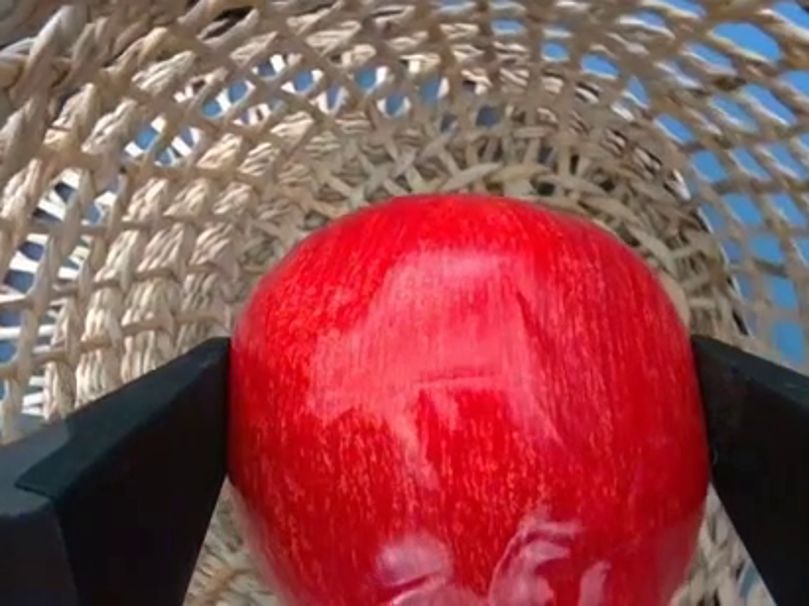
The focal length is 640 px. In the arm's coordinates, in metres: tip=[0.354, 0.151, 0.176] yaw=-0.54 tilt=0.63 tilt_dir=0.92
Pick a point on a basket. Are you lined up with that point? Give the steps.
Basket: pixel (713, 71)
Going straight down, the gripper lands at: (455, 368)
Error right in the picture ≈ 0.111 m
Error up in the picture ≈ 0.117 m
Picture right, in the arm's axes = (cos(yaw), sin(yaw)) = (cos(-0.54), sin(-0.54)) = (0.858, -0.514)
Picture up, in the arm's axes = (-sin(yaw), cos(yaw)) = (0.514, 0.858)
Move = error right × picture right + error up × picture up = 0.111 × (0.858, -0.514) + 0.117 × (0.514, 0.858) = (0.155, 0.043) m
New position = tip + move = (0.354, 0.151) + (0.155, 0.043) = (0.509, 0.194) m
Distance to move = √(0.155² + 0.043²) = 0.161 m
Lined up (within 0.02 m)? 0.161 ≥ 0.02, so no
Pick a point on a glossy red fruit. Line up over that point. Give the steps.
Glossy red fruit: pixel (467, 435)
Going straight down, the gripper lands at: (455, 368)
Error right in the picture ≈ -0.004 m
Error up in the picture ≈ -0.011 m
Picture right, in the arm's axes = (cos(yaw), sin(yaw)) = (cos(-0.54), sin(-0.54)) = (0.858, -0.514)
Picture up, in the arm's axes = (-sin(yaw), cos(yaw)) = (0.514, 0.858)
Move = error right × picture right + error up × picture up = -0.004 × (0.858, -0.514) + (-0.011) × (0.514, 0.858) = (-0.009, -0.007) m
New position = tip + move = (0.354, 0.151) + (-0.009, -0.007) = (0.345, 0.144) m
Distance to move = √((-0.009)² + (-0.007)²) = 0.011 m
Lined up to begin with (within 0.02 m)? 0.011 < 0.02, so yes
